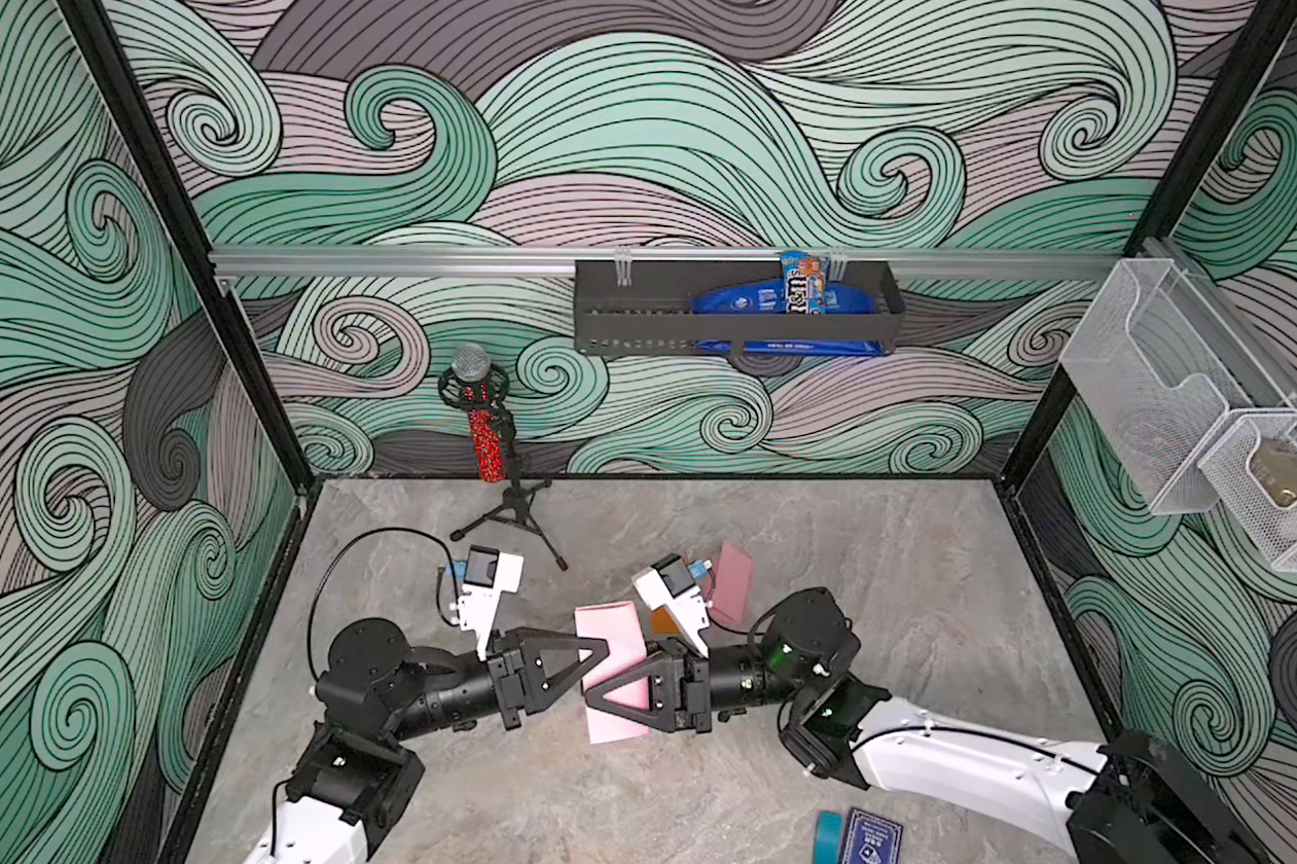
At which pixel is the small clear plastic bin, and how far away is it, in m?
(1290, 494), 0.671 m
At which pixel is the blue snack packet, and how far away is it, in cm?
(804, 289), 91.7 cm
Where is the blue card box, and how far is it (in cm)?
(873, 843), 83.9 cm
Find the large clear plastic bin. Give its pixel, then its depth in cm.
(1156, 375), 80.1 cm
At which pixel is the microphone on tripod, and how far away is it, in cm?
(471, 382), 101.6 cm
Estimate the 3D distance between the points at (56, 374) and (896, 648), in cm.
102.8
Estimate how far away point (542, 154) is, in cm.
89.2
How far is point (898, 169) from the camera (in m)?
0.902
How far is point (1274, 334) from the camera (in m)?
0.777
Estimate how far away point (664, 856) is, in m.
0.851
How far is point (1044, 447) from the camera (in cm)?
118.9
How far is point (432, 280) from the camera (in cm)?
102.1
